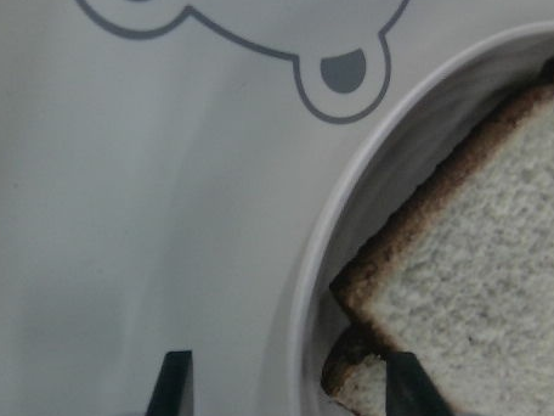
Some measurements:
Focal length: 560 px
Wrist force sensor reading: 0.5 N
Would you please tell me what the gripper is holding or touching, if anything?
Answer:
The gripper's fingers are apart and don't appear to be holding anything, though I can't tell whether the right one is touching the bread it overlaps in view.
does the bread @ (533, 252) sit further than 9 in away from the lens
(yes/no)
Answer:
No.
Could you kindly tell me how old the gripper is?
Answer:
I'm sorry, but I can't tell the gripper's age from the photo.
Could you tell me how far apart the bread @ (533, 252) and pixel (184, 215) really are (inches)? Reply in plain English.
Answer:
They're about 4.0 in apart.
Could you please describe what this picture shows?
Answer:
The picture shows slices of brown-crusted bread in a round, pale dish on a light surface printed with grey cartoon-like outlines, with two dark gripper fingertips at the bottom edge.
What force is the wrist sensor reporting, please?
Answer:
The wrist force sensor is reporting 0.5 N.
